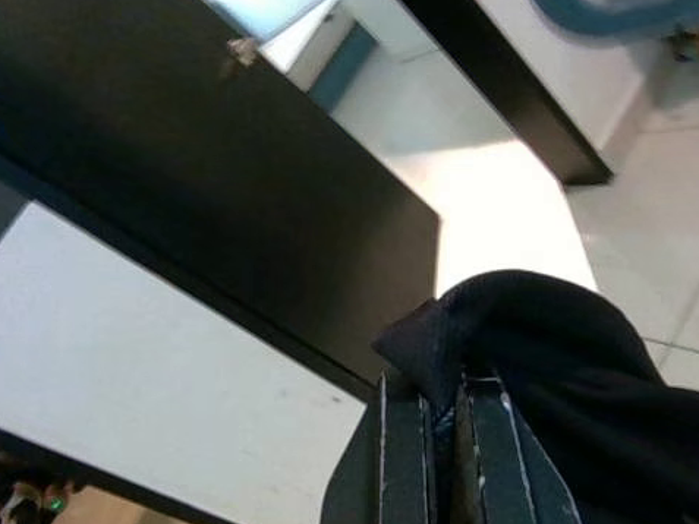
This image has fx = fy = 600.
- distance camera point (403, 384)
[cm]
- Depth: 8.8cm.
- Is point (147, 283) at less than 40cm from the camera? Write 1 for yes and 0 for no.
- 0
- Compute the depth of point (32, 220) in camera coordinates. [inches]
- It's roughly 34.3in from the lens.
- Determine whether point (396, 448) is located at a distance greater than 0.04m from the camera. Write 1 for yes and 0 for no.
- 1
